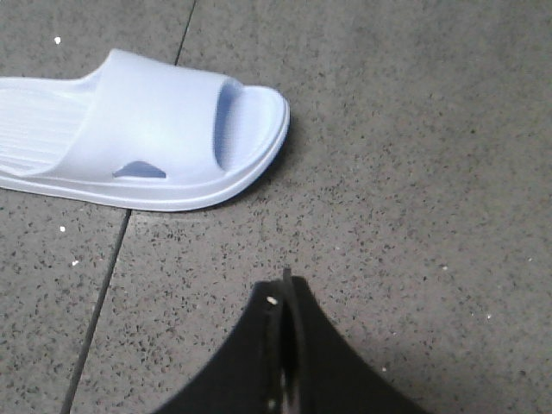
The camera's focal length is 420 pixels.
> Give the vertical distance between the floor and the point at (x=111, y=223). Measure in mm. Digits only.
0
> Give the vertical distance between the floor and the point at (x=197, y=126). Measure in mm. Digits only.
43
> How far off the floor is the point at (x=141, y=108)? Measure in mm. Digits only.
49
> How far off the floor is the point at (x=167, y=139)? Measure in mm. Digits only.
42
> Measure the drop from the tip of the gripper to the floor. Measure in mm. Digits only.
124
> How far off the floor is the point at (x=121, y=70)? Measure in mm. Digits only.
57
